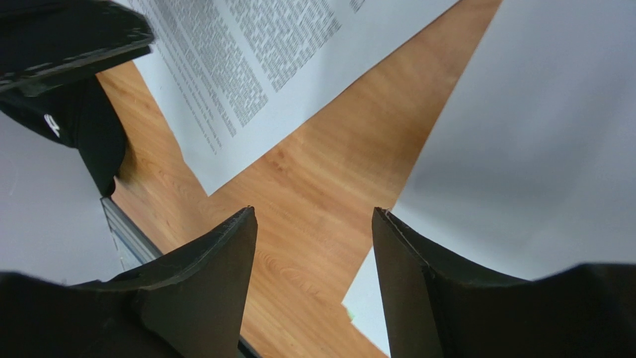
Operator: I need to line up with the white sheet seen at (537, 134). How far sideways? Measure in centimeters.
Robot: right 7.8 cm
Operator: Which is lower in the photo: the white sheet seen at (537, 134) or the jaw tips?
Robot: the jaw tips
